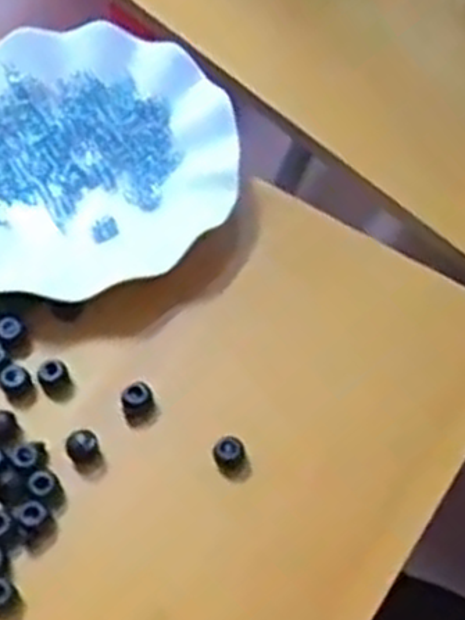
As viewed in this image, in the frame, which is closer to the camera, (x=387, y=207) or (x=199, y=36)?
(x=387, y=207)

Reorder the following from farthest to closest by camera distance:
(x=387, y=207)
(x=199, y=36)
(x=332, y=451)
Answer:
(x=199, y=36) → (x=387, y=207) → (x=332, y=451)

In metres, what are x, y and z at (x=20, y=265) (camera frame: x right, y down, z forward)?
(-0.111, -0.023, 0.533)

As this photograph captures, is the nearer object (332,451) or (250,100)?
(332,451)

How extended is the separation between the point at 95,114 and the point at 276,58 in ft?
0.39

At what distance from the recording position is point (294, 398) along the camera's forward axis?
0.53m

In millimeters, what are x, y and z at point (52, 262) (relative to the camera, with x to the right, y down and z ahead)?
(-95, -25, 535)

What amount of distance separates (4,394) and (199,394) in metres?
0.10

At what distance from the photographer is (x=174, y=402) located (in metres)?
0.52

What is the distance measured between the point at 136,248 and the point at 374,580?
213mm

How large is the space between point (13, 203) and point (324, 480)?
0.747ft

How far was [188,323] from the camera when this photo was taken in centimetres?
53.1

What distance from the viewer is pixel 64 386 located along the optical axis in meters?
0.51

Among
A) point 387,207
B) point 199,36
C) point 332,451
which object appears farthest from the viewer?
point 199,36

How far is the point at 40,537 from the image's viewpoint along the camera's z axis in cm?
47.2

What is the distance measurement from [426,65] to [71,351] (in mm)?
270

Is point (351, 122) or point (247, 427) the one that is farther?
point (351, 122)

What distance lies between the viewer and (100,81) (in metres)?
0.61

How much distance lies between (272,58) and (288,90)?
28 millimetres

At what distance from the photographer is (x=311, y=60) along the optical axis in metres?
0.62

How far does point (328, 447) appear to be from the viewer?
20.54 inches

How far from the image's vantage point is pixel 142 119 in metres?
0.59

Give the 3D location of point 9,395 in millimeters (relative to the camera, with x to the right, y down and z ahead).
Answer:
(-112, 43, 509)
